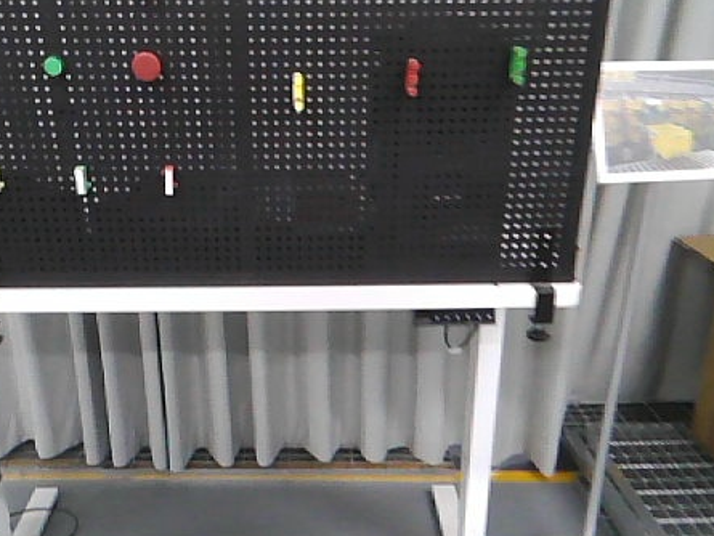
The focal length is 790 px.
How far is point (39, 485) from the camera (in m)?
2.214
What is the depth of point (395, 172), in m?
1.183
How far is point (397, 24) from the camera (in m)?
1.090
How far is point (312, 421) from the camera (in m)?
2.172
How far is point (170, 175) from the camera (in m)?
1.152
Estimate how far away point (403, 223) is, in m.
1.209
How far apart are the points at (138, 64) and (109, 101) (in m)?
0.077
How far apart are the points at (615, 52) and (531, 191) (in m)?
0.840
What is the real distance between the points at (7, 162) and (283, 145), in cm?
41.0
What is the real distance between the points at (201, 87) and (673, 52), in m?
1.274
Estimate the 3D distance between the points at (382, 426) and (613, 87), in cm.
110.5
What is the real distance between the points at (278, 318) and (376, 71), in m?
1.059
